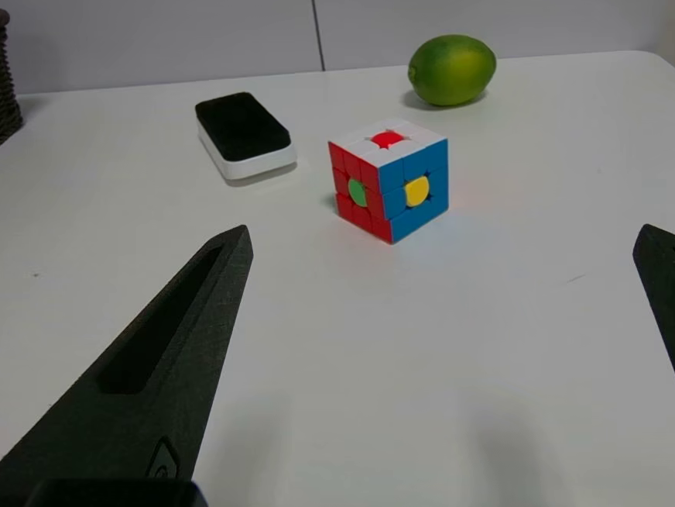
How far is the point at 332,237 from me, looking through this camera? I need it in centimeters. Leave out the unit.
35.2

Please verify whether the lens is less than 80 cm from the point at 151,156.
Yes

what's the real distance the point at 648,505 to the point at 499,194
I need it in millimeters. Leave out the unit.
237

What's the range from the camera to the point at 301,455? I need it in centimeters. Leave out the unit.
22.3

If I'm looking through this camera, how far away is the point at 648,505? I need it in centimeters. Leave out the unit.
17.7

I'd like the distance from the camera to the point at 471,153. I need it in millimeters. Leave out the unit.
423

